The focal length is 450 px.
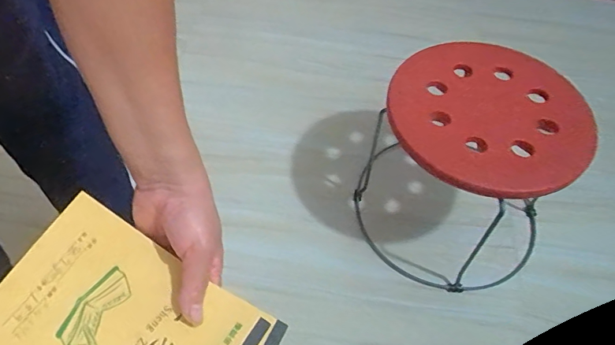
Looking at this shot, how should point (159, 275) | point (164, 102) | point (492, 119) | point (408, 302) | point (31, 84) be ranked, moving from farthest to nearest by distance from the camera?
point (408, 302) → point (492, 119) → point (31, 84) → point (159, 275) → point (164, 102)

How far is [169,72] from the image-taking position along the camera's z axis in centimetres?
31.3

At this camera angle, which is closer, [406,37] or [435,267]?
[435,267]

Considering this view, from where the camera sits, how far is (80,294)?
0.352 m

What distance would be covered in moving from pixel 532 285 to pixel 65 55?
844 mm

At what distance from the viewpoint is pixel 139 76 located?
29.9cm

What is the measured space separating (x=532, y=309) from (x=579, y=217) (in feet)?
0.771

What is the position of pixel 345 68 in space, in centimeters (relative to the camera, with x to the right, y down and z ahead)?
(10.5, -28.7, 124.9)

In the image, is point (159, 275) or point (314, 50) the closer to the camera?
point (159, 275)

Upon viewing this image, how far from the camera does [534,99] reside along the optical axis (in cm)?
72.7

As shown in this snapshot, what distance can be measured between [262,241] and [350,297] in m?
0.199

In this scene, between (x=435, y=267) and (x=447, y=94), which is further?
(x=435, y=267)

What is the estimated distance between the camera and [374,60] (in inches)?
47.98

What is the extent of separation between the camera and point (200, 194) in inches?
13.73

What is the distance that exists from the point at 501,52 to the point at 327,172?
0.412m

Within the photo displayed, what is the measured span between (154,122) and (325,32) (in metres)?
1.118

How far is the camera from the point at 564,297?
0.827 meters

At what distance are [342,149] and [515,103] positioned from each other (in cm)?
39.7

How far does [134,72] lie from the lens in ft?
0.973

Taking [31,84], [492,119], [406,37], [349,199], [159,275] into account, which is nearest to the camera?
[159,275]

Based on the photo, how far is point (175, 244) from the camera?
0.345 metres

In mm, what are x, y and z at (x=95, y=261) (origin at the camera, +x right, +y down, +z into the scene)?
(-168, 70, 361)

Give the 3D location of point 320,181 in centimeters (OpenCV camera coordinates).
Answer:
(2.8, 2.0, 98.6)
